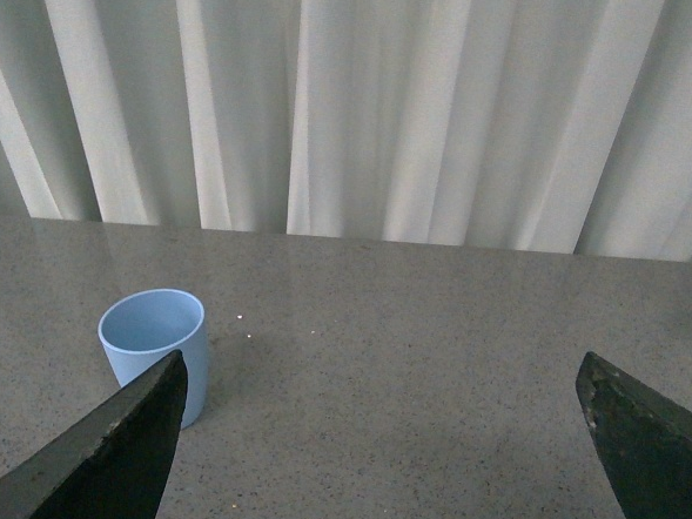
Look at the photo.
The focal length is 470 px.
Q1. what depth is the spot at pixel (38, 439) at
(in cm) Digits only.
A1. 37.4

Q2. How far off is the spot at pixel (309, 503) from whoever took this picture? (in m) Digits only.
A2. 0.336

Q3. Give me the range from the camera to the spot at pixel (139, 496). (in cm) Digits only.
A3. 7.8

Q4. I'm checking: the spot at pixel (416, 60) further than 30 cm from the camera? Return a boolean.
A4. True

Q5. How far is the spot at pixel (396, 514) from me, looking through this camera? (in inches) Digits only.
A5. 13.0

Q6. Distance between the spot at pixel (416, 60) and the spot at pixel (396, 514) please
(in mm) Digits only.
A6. 479

